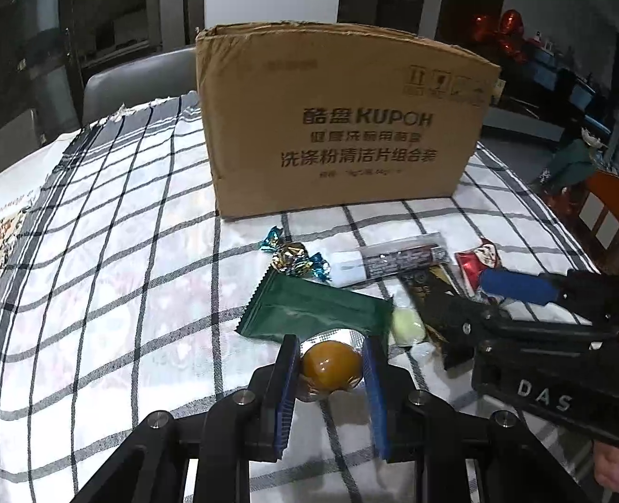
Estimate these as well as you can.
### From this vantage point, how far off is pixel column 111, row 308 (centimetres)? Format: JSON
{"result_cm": 18.1}

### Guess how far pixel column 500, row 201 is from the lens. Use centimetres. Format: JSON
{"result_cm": 28.7}

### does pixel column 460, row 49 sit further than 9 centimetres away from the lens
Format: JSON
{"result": true}

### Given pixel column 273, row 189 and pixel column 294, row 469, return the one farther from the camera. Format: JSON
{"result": "pixel column 273, row 189"}

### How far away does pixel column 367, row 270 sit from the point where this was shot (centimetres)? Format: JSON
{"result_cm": 19.5}

